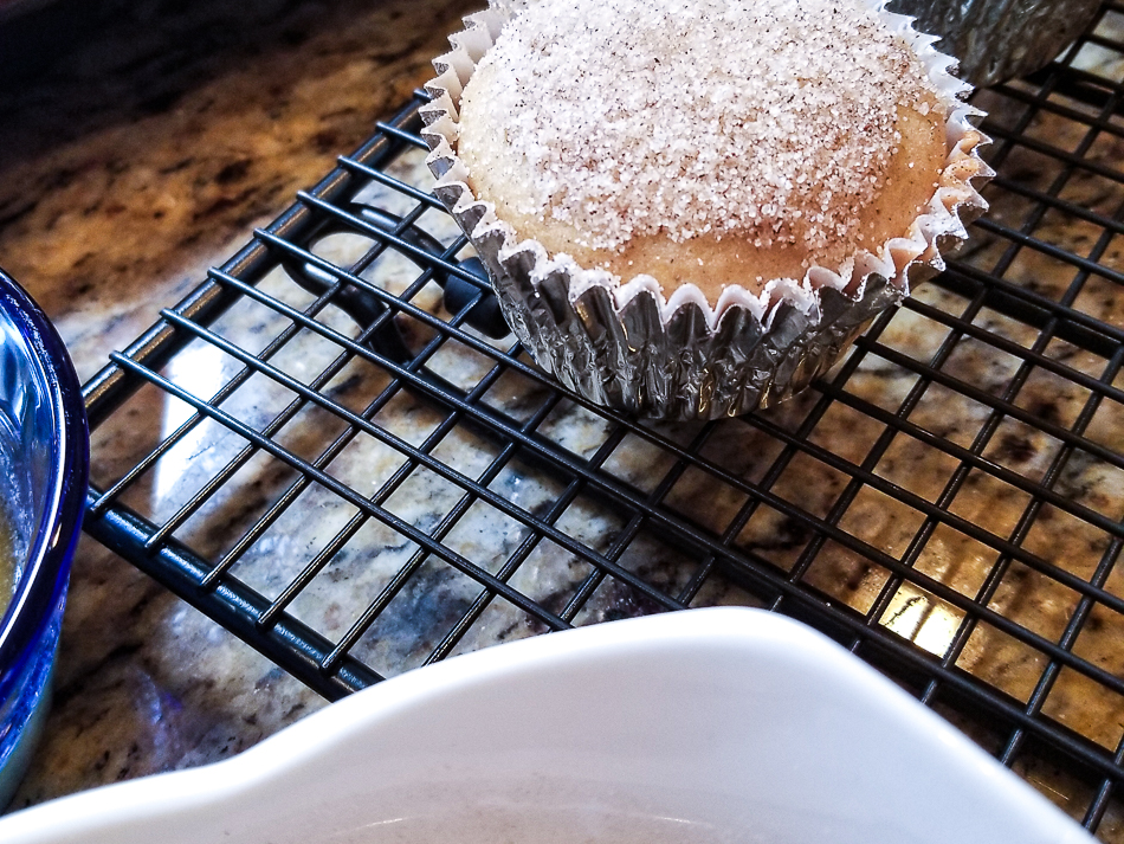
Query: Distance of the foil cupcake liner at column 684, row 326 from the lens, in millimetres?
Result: Close to 191 millimetres.
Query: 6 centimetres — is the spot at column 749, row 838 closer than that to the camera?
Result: No.
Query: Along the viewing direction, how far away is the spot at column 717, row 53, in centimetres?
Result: It's roughly 20 centimetres from the lens.
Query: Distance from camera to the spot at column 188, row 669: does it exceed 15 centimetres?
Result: Yes.
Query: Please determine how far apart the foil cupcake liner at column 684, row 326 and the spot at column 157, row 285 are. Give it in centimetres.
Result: Looks like 9 centimetres.
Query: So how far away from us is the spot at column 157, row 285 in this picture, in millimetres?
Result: 250 millimetres or so.
